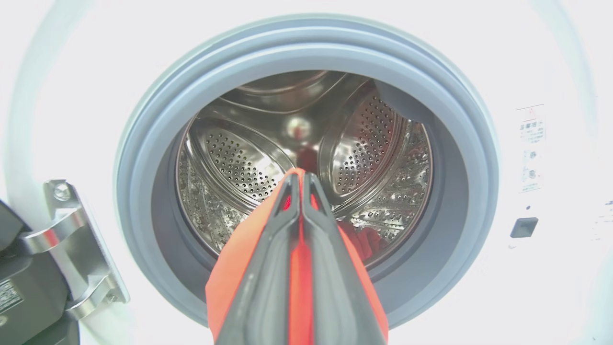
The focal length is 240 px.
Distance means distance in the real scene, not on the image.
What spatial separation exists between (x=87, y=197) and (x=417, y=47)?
278mm

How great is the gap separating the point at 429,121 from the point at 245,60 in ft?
0.533

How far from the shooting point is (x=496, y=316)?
0.249 m

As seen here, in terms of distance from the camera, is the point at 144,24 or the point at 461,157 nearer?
the point at 144,24

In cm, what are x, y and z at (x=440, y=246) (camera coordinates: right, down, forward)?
(14.5, 8.5, 24.6)

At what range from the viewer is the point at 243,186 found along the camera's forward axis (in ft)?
2.069

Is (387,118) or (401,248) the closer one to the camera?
(401,248)

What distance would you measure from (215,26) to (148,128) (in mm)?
86

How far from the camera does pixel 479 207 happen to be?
0.202 m

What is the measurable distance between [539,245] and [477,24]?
223mm

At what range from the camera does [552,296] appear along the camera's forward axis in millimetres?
233

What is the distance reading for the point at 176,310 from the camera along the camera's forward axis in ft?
0.806

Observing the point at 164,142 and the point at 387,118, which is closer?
the point at 164,142

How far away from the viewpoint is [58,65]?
146 mm

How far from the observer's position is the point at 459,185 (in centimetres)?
21.1

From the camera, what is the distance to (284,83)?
1.675ft

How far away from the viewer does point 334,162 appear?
60.7cm

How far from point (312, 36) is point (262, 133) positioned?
43.2cm

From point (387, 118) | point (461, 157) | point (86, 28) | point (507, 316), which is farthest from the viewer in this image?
point (387, 118)

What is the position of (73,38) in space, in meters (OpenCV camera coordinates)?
(-0.146, -0.082, 0.141)

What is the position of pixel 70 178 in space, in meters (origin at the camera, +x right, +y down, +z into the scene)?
(-0.188, 0.010, 0.182)

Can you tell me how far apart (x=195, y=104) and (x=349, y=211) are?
0.544 meters

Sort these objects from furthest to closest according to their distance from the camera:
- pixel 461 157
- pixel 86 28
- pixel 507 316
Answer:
1. pixel 507 316
2. pixel 461 157
3. pixel 86 28
